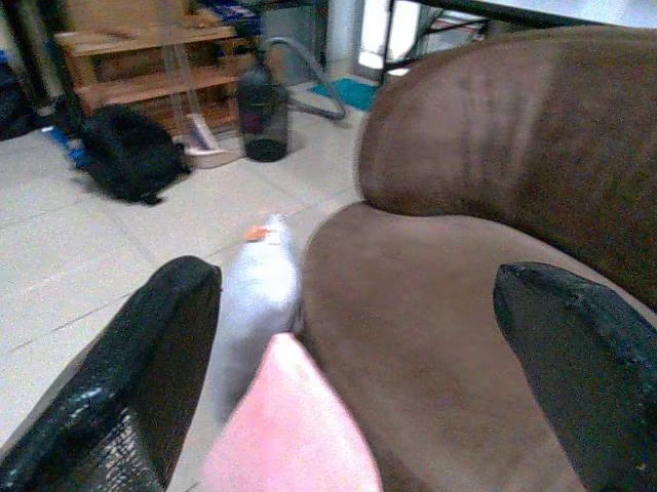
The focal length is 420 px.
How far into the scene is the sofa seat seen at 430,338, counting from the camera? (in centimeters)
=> 55.2
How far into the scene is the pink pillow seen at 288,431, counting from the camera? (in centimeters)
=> 53.6
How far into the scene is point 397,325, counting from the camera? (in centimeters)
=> 57.1
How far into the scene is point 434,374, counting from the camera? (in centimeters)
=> 51.6
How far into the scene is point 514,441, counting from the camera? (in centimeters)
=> 46.0
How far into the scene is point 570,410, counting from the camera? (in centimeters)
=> 7.6
